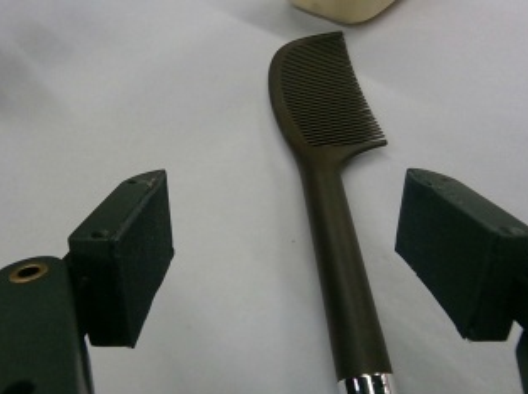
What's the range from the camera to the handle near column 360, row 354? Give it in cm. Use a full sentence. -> Measured from the camera, the handle near column 360, row 354 is 12.2 centimeters away.
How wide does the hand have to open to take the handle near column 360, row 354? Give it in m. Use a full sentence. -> The handle near column 360, row 354 is approximately 0.018 meters in width.
